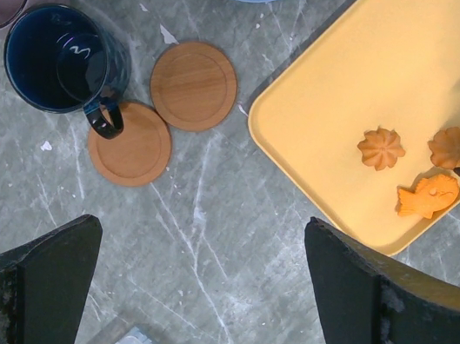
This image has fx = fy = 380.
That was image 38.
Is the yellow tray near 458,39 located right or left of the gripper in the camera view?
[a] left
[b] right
b
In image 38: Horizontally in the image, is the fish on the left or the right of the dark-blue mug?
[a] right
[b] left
a
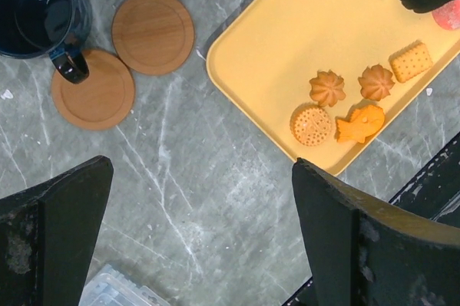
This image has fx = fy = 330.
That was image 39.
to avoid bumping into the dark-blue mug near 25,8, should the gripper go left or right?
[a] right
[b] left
a
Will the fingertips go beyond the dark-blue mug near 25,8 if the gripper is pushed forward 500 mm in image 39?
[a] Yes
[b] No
a
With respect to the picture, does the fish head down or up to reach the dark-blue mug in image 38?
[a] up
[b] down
a
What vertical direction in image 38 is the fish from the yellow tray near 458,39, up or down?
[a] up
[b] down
b
